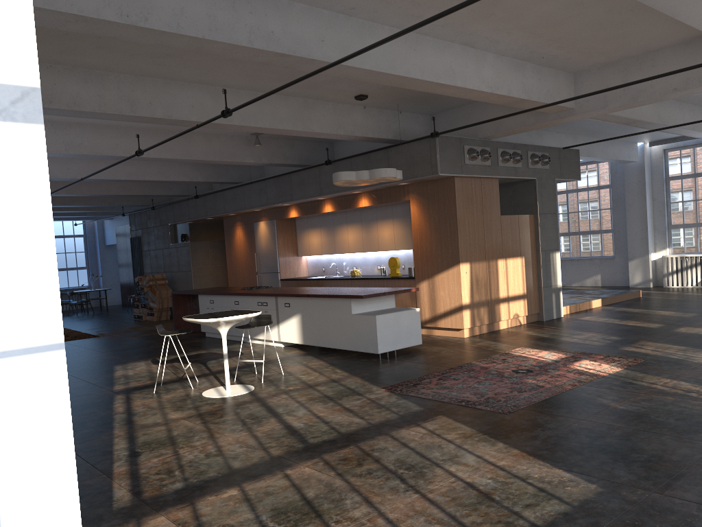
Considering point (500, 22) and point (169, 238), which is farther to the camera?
point (169, 238)

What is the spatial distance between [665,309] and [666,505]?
31.2ft

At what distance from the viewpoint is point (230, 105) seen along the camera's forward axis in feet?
27.7

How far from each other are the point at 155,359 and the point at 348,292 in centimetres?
363

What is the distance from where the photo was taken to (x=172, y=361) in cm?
988

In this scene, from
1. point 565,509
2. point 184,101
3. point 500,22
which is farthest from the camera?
point 184,101

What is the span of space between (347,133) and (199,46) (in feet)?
15.3

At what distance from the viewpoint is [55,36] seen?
6.13 m

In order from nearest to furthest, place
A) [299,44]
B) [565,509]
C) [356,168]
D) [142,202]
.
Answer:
[565,509], [299,44], [356,168], [142,202]

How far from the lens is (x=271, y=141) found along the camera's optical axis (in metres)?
12.2

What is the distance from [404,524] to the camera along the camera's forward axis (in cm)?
354

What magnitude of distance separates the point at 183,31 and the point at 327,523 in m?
3.94

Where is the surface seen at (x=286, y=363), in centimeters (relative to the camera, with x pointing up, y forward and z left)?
(-129, 903, 134)

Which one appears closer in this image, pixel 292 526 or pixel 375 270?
pixel 292 526

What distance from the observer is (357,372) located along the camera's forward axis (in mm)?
8015

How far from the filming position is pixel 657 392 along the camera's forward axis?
19.7ft

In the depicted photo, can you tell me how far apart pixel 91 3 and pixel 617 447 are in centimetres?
512

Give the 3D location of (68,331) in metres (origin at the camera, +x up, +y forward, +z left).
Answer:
(-1.41, 15.74, 7.98)

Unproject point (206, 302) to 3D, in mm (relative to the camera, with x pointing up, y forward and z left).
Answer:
(-528, 12583, 3526)

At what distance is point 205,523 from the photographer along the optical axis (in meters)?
3.74

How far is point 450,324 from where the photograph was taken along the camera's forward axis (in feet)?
34.1

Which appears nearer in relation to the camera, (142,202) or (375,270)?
(375,270)

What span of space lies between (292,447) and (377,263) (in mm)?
8008
